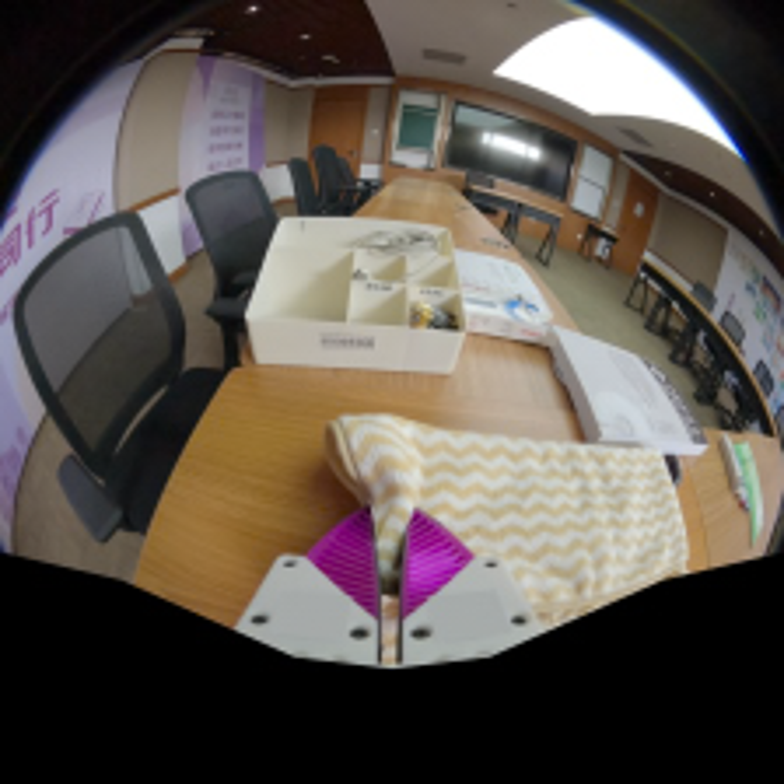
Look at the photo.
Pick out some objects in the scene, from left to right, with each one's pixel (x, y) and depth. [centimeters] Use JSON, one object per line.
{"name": "black mesh office chair", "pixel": [236, 218], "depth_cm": 86.7}
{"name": "black mesh office chair", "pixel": [299, 169], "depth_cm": 122.4}
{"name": "white storage box", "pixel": [330, 292], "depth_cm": 34.6}
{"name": "black mesh office chair", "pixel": [337, 194], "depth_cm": 189.3}
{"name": "black mesh office chair", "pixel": [348, 176], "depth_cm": 220.7}
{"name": "black desk", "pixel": [516, 208], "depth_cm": 288.5}
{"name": "black desk", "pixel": [593, 232], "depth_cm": 423.0}

